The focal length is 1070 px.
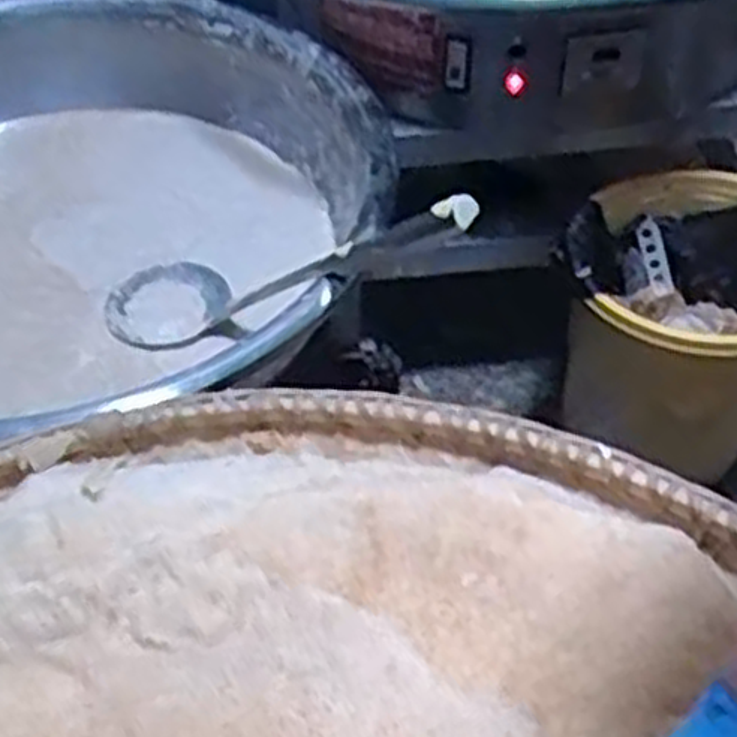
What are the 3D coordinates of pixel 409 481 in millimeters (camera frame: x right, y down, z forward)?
(24, 67, 632)

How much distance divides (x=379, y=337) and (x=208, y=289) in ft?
0.961

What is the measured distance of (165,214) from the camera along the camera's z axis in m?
1.035

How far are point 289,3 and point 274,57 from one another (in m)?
0.177

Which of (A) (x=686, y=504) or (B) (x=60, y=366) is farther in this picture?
(B) (x=60, y=366)

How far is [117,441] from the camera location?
67.6 cm

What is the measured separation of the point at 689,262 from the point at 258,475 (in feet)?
2.212

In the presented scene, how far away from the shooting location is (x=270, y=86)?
1.050 meters

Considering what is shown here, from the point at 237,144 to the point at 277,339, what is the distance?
0.419 meters

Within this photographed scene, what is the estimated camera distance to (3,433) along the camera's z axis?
26.75 inches

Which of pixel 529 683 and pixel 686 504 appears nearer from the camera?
pixel 529 683

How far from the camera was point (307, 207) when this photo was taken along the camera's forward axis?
1.019 metres

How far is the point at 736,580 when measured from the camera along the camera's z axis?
1.989 ft

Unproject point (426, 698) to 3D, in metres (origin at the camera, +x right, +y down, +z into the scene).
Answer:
(0.030, 0.171, 0.549)

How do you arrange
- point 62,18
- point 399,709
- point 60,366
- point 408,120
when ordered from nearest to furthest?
point 399,709, point 60,366, point 408,120, point 62,18

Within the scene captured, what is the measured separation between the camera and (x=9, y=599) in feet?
1.881

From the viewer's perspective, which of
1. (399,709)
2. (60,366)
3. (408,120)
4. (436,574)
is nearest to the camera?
(399,709)

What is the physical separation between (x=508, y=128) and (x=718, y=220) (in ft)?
0.849

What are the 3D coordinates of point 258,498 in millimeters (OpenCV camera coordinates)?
(-64, 76, 614)

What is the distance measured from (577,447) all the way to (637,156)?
550 millimetres

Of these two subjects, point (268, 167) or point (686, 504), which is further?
point (268, 167)

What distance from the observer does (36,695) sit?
55.0 cm

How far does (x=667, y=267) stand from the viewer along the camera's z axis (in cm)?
114.7
